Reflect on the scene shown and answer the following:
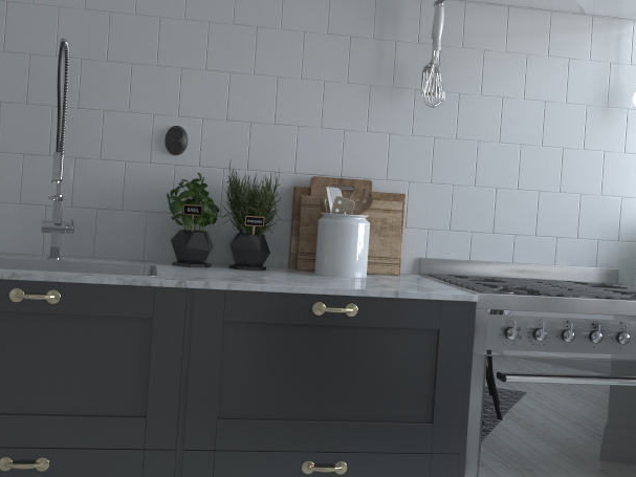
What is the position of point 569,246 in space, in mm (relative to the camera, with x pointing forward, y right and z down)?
(3471, 940, 31)

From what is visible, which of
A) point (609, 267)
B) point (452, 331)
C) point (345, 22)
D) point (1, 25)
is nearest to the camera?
point (452, 331)

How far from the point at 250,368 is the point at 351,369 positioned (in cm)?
29

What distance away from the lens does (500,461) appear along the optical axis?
9.23ft

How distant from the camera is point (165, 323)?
8.54 feet

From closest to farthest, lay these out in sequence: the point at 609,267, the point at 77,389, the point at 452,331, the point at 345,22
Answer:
the point at 77,389 → the point at 452,331 → the point at 345,22 → the point at 609,267

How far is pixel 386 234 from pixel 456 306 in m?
0.57

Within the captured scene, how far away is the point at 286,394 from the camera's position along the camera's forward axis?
269 cm

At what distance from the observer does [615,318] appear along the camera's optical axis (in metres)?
2.86

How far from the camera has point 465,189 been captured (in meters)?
3.38

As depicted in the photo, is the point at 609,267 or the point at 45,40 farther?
the point at 609,267

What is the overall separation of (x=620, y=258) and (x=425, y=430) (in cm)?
122

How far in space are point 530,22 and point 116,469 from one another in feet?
6.94

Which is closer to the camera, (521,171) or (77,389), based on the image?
(77,389)

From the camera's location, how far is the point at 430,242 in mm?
3371

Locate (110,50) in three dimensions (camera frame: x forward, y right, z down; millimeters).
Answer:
(3130, -703, -635)

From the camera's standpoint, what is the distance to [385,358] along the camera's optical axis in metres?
2.73

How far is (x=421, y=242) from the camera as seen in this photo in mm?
3366

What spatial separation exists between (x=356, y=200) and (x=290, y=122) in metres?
0.36

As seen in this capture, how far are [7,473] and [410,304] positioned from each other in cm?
121

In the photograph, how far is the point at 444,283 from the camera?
10.1 feet

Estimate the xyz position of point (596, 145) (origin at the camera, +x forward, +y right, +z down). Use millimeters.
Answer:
(3468, 1046, -350)

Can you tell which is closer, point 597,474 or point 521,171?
point 597,474
